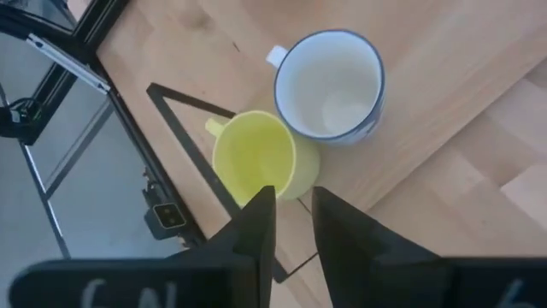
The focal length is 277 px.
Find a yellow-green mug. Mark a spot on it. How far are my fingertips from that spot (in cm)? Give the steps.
Where the fingertips would meet: at (299, 201), depth ≈ 10.9 cm
Yellow-green mug: at (254, 158), depth ≈ 28.7 cm
Ahead = object depth - fingertip depth = 28.7 - 10.9 = 17.8 cm
Right of the fingertips ≈ -3.0 cm
Down from the fingertips ≈ -1.4 cm
Total distance = sqrt(ahead^2 + right^2 + down^2) = sqrt(17.8^2 + (-3.0)^2 + (-1.4)^2) = 18.1 cm
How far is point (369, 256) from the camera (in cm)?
6.1
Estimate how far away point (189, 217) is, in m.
0.44
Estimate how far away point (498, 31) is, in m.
0.26
